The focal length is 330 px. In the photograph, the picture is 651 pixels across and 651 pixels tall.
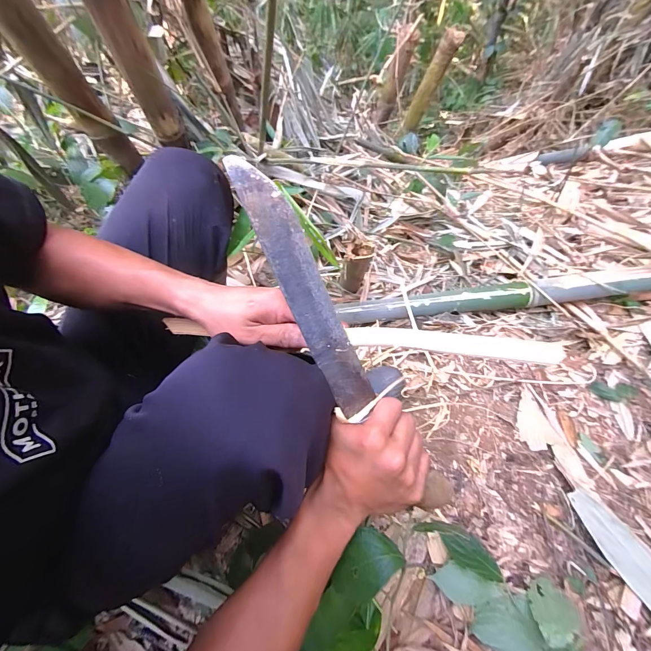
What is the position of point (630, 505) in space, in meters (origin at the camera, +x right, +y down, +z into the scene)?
(0.519, 0.305, 0.559)

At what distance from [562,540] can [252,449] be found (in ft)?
1.93

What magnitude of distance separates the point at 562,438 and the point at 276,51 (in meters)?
1.56

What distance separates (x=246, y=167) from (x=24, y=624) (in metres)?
0.48

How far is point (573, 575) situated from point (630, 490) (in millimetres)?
215

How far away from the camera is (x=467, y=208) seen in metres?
1.11

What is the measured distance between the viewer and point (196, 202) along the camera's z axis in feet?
1.45

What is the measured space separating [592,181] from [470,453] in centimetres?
136.8

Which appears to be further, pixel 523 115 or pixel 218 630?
pixel 523 115

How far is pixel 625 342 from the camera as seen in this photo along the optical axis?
75.3 cm

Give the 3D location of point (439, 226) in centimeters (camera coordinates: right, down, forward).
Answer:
(36.2, -31.3, 104.1)

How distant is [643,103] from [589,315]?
1722 mm

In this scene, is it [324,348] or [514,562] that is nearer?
[324,348]

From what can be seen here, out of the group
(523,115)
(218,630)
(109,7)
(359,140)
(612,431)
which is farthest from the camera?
(523,115)

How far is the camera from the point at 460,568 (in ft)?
1.67

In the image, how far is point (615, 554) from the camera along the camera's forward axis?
485mm

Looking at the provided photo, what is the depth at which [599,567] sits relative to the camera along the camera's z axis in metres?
0.49

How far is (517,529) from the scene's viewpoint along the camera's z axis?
533 mm

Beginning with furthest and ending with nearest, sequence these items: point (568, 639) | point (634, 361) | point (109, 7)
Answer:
point (634, 361) > point (109, 7) > point (568, 639)

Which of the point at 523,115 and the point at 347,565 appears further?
the point at 523,115

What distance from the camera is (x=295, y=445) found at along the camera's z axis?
219 mm

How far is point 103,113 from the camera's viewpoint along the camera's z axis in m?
0.60

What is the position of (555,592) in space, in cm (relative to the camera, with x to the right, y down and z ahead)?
(32.7, 37.9, 46.7)
